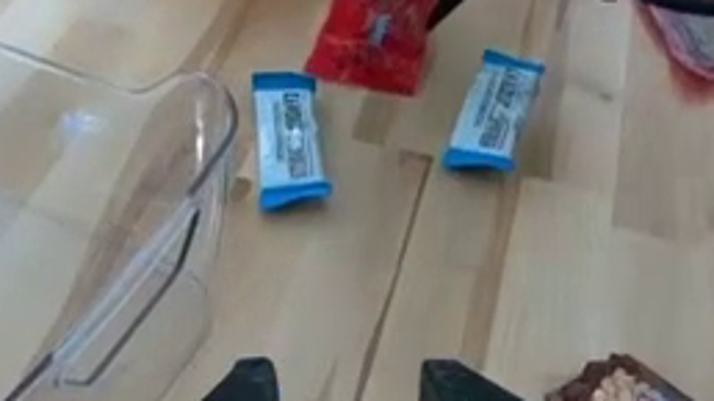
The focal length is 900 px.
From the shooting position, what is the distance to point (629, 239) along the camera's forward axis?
1.388 ft

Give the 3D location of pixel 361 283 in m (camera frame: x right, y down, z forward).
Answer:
(0.001, 0.036, 0.392)

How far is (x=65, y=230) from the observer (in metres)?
0.400

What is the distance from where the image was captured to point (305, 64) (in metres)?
0.493

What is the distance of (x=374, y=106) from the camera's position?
47.4 cm

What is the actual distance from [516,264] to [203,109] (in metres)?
0.177

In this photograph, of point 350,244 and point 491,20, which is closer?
point 350,244

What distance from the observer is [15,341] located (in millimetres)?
357

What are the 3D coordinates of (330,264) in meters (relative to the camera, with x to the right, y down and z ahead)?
(-0.013, 0.028, 0.398)

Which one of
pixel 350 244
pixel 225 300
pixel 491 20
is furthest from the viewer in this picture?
pixel 491 20

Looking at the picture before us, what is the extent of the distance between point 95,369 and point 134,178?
114 millimetres

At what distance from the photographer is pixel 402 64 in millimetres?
498

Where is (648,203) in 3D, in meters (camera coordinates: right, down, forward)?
(0.137, 0.002, 0.440)

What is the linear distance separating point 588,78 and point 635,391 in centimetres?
21.1

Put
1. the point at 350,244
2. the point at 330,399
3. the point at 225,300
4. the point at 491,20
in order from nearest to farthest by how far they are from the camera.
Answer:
the point at 330,399
the point at 225,300
the point at 350,244
the point at 491,20

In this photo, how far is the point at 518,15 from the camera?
541mm

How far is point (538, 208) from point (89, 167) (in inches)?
8.49

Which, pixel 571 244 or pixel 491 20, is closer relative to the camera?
pixel 571 244

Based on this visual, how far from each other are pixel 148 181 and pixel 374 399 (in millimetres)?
157

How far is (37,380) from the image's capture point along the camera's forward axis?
345 millimetres

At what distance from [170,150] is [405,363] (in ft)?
0.537

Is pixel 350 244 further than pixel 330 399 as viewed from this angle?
Yes

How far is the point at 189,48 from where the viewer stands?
1.635 ft
